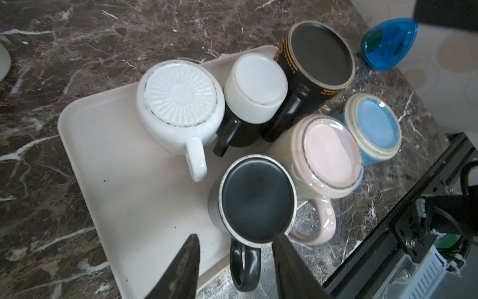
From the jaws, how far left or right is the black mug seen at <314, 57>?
Probably 10.1 cm right.
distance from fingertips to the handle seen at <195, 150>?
approx 10.2 cm
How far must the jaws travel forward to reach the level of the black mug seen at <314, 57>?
The black mug seen at <314, 57>: 17.6 cm.
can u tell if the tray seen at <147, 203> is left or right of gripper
Left!
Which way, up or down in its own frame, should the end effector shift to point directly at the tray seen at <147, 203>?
You'd move down.
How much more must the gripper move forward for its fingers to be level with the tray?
10.4 cm.
